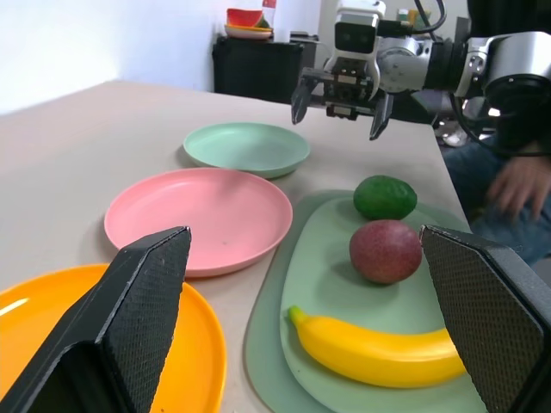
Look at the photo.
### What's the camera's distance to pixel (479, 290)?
From the lens, pixel (479, 290) is about 0.072 m away.

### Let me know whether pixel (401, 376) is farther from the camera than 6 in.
Yep

